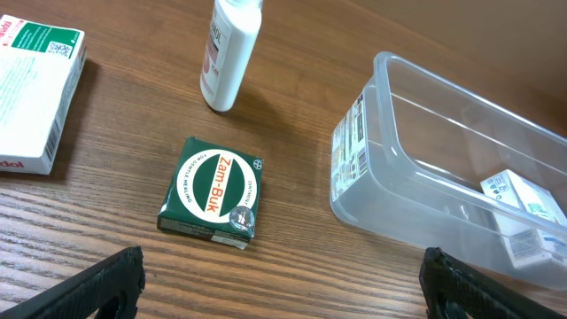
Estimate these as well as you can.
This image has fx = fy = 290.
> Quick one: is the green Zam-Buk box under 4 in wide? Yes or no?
yes
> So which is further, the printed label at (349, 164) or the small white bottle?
the printed label
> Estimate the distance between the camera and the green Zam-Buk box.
7.4 in
